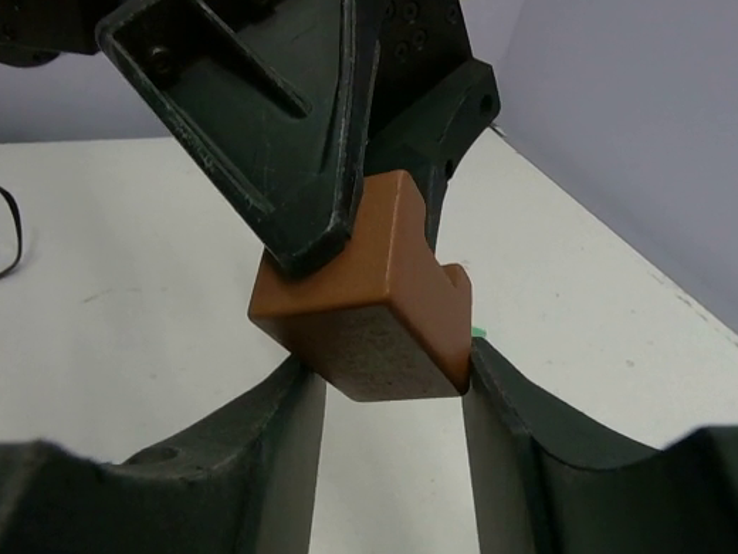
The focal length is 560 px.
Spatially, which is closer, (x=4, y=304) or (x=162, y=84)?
(x=162, y=84)

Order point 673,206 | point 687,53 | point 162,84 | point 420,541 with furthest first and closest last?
1. point 673,206
2. point 687,53
3. point 420,541
4. point 162,84

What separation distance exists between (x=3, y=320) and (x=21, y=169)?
21.7 cm

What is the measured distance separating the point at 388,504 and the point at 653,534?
33.6cm

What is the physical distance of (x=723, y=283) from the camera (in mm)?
591

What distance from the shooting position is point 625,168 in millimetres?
676

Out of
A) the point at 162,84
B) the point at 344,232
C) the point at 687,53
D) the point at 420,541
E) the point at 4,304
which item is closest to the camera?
the point at 344,232

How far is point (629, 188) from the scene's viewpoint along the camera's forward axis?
2.217 ft

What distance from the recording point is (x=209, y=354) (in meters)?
0.42

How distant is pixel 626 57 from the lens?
0.65m

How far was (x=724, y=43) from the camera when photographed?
54.9 centimetres

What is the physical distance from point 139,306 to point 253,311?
0.38m

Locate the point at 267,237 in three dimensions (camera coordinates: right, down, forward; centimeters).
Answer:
(-1.9, -0.7, 10.5)

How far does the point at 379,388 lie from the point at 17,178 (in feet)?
1.84

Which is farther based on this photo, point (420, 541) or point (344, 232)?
point (420, 541)

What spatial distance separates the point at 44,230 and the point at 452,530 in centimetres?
42.1

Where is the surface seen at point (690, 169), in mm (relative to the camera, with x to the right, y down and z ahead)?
(362, -121, 603)

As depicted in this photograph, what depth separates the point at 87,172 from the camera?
0.58 m

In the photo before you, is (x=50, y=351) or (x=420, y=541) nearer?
(x=420, y=541)

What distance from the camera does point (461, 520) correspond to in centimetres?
35.5

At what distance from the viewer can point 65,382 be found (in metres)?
0.39

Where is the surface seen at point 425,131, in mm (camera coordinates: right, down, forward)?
(19, -48, 184)

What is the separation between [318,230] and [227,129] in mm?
35
